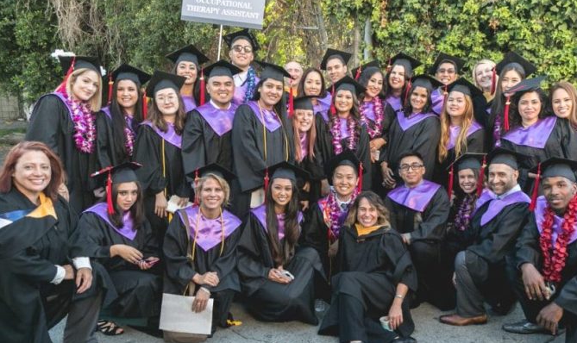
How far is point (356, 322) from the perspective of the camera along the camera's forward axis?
3.92 metres

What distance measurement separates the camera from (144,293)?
165 inches

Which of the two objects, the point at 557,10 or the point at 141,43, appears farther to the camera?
the point at 141,43

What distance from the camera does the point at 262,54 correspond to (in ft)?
40.6

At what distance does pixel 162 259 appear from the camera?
4435 mm

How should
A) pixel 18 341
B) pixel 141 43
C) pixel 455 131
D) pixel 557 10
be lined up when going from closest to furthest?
pixel 18 341, pixel 455 131, pixel 557 10, pixel 141 43

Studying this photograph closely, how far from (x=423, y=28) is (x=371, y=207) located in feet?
15.2

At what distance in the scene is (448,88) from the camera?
561 centimetres

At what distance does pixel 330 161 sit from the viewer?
500 centimetres

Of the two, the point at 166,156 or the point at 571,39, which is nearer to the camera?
the point at 166,156

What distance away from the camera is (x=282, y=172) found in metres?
4.68

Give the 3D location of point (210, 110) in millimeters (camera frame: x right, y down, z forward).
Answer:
(-724, -561, 5308)

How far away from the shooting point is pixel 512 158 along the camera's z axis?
15.0ft

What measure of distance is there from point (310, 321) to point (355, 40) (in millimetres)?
5841

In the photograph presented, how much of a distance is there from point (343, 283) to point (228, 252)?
3.09 feet

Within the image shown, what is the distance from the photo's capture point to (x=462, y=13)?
25.6 ft

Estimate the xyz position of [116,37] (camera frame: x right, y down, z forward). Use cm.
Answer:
(-365, -284, 1219)

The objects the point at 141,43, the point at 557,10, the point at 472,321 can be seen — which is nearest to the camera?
the point at 472,321

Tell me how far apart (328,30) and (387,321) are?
8.26m

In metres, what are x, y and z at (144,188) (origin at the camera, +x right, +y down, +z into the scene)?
(-1.24, 0.14, 4.94)

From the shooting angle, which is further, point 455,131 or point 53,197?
point 455,131

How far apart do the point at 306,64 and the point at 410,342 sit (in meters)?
9.01

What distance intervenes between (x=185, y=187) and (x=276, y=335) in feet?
5.30
